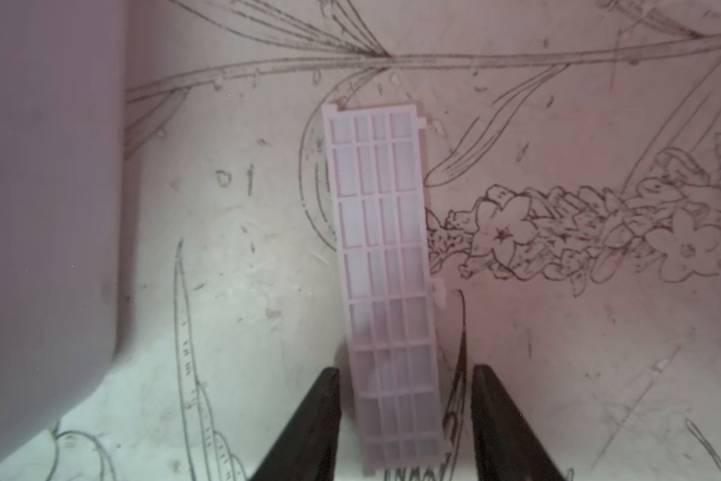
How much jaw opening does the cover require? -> around 2.5 cm
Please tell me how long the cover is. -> around 9.9 cm
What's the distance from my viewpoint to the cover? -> around 9.5 cm
